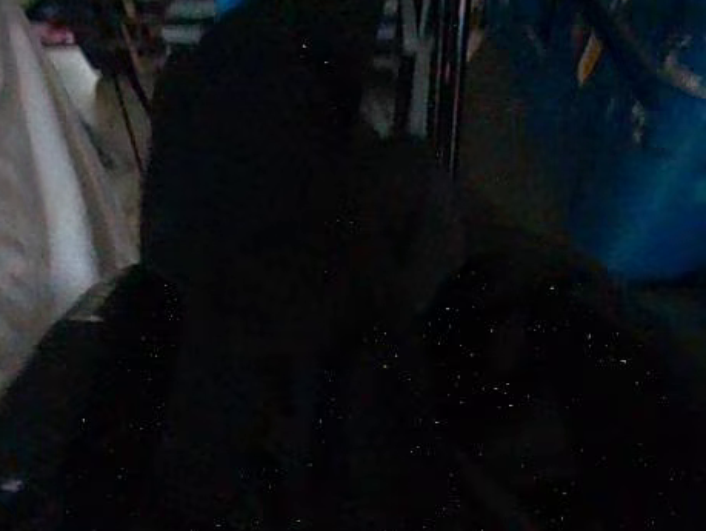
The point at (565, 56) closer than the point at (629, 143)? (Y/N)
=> N
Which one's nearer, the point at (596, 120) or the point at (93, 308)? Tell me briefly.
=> The point at (93, 308), I think.
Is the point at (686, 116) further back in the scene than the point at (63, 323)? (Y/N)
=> Y
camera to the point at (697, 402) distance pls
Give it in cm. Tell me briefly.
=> 6.9 centimeters.
